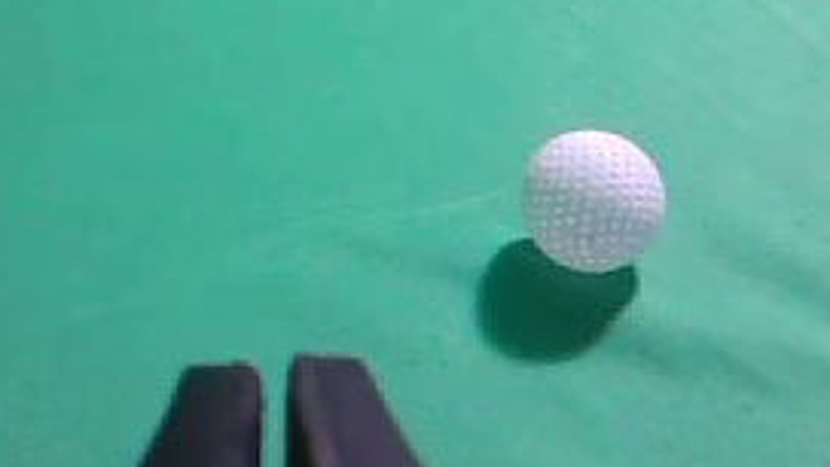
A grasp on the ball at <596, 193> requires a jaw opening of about 4 cm.
